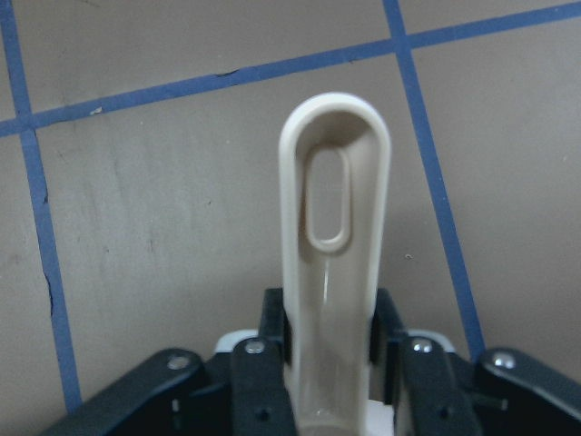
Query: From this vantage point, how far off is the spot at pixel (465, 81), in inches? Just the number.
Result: 10.3
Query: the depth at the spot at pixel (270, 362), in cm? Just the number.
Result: 10.0
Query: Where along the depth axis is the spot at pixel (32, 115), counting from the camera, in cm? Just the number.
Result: 26.2
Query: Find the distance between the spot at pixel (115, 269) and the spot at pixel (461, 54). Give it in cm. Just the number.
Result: 25.0
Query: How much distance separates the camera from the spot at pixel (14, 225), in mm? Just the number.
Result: 253
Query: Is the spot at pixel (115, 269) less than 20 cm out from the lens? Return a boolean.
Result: False
